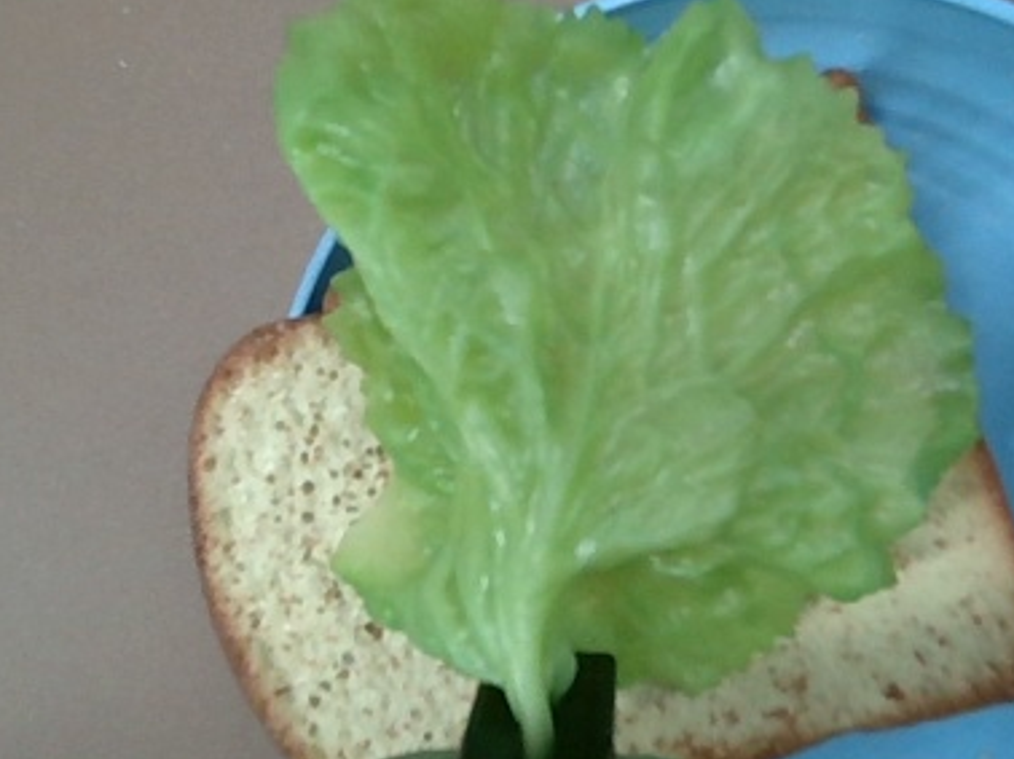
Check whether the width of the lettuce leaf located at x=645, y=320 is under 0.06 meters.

no

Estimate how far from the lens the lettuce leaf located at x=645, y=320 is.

It's roughly 131 millimeters from the lens.

